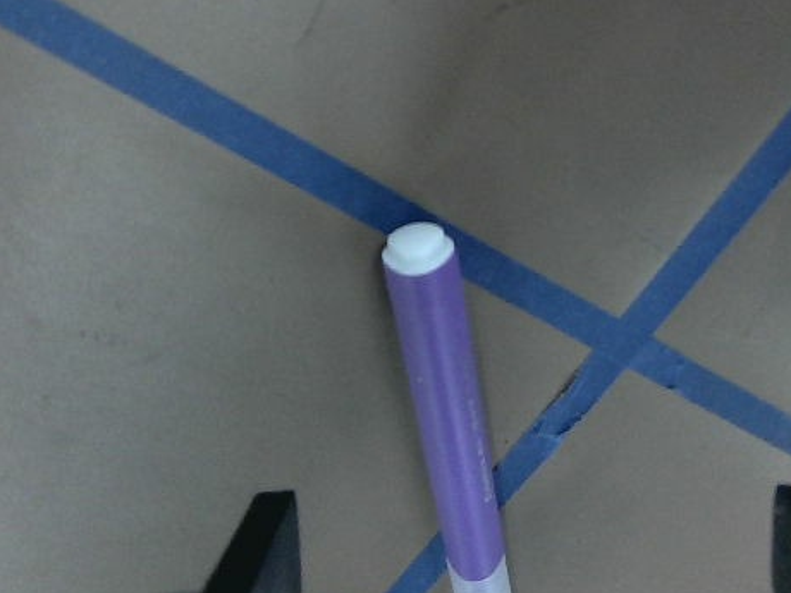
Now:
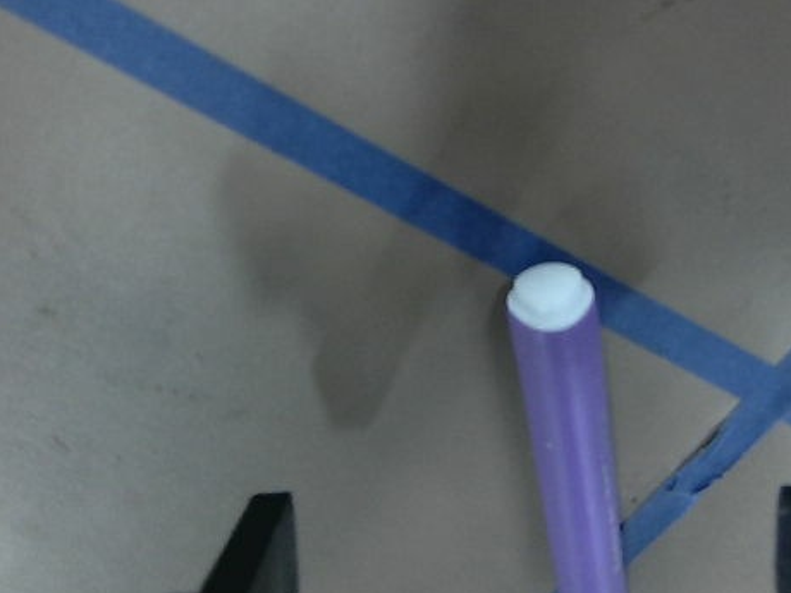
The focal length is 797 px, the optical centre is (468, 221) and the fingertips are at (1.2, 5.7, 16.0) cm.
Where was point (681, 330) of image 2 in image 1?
[537, 286]
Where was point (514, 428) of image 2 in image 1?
[398, 374]
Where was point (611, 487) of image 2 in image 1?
[478, 422]
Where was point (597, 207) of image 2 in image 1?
[455, 177]
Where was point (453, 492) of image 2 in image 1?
[346, 433]
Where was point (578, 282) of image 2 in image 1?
[441, 237]
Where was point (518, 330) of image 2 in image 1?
[391, 277]
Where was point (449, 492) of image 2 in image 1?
[343, 433]
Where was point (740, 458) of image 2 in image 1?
[595, 402]
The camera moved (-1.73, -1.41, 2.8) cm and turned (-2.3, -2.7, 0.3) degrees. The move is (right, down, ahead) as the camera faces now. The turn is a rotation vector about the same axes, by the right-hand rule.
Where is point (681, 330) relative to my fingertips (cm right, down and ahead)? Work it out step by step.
In image 1: (537, 286)
Lens distortion: small
Without the rotation = (537, 286) rotated by (2.3, 2.7, -0.3) degrees = (575, 254)
Disparity in x = 575 − 681 = -106 px
Pixels from centre = 575 − 468 = 107 px
Depth = (focal length × move right − pixels from centre × move ahead) ÷ disparity = (797 × (-1.73) − 107 × 2.8) ÷ (-106) = (-1378.81 − 299.6) ÷ (-106) = -1678.41 ÷ (-106) = 15.8 cm
Right of the camera = (x − centre x) × depth ÷ focal length = (681 − 468) × 15.8 ÷ 797 = 4.2 cm
Down from the camera = (y − centre y) × depth ÷ focal length = (330 − 221) × 15.8 ÷ 797 = 2.2 cm
From the fingertips = (right, down, depth) − fingertips = (4.2, 2.2, 15.8) − (1.2, 5.7, 16.0) = (3.0, -3.5, -0.2) cm
Between the fingers? no
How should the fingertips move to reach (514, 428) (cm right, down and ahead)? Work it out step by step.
In image 1: (398, 374)
Lens distortion: small
Without the rotation = (398, 374) rotated by (2.3, 2.7, -0.3) degrees = (437, 341)
Disparity in y = 341 − 428 = -87 px
Pixels from centre = 341 − 221 = 120 px
Depth = (focal length × move down − pixels from centre × move ahead) ÷ disparity = (797 × (-1.41) − 120 × 2.8) ÷ (-87) = (-1123.77 − 336) ÷ (-87) = -1459.77 ÷ (-87) = 16.8 cm
Right of the camera = (x − centre x) × depth ÷ focal length = (514 − 468) × 16.8 ÷ 797 = 1.0 cm
Down from the camera = (y − centre y) × depth ÷ focal length = (428 − 221) × 16.8 ÷ 797 = 4.4 cm
From the fingertips = (right, down, depth) − fingertips = (1.0, 4.4, 16.8) − (1.2, 5.7, 16.0) = (-0.2, -1.3, 0.8) cm
Between the fingers? maybe
